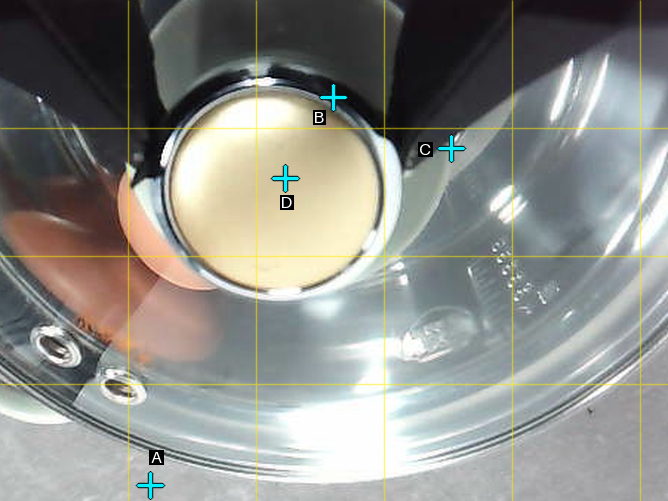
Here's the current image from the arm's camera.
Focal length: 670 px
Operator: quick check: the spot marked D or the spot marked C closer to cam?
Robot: The spot marked D.
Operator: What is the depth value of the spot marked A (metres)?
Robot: Roughly 0.413 metres.
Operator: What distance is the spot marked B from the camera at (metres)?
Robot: Roughly 0.109 metres.
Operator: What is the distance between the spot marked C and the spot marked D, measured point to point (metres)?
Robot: Roughly 0.049 metres.
